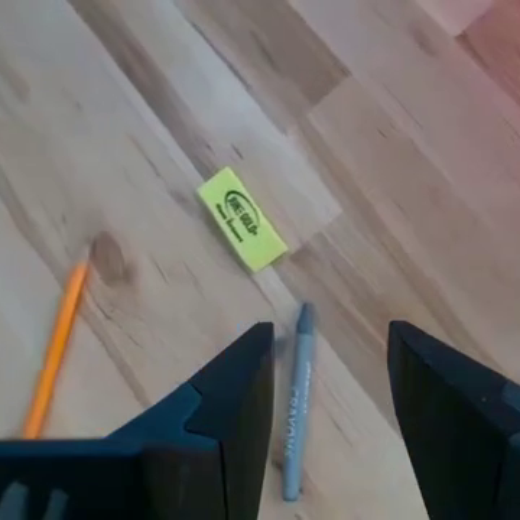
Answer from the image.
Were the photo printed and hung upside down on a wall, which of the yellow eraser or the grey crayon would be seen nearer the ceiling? the grey crayon
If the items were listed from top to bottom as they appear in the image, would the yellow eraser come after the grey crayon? no
